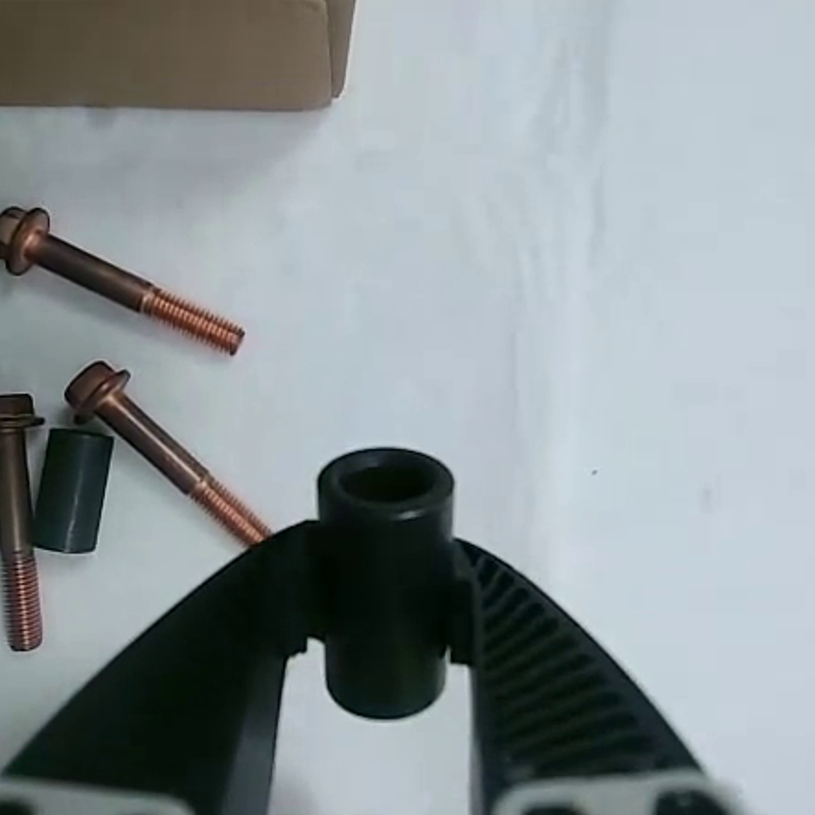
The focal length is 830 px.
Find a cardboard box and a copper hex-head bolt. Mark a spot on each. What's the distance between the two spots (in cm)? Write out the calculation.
Cardboard box: at (216, 52), depth: about 21.3 cm
Copper hex-head bolt: at (2, 414), depth: about 22.9 cm
Gap across the image: about 11.1 cm
Depth gap = 22.9 - 21.3 = 1.6 cm
Distance = sqrt(gap across the image^2 + depth gap^2) = sqrt(11.1^2 + 1.6^2) = 11.2 cm
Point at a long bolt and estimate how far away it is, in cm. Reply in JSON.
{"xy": [22, 243], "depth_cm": 23.2}
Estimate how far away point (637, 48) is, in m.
0.26
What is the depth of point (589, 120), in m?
0.26
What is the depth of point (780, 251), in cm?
25.8
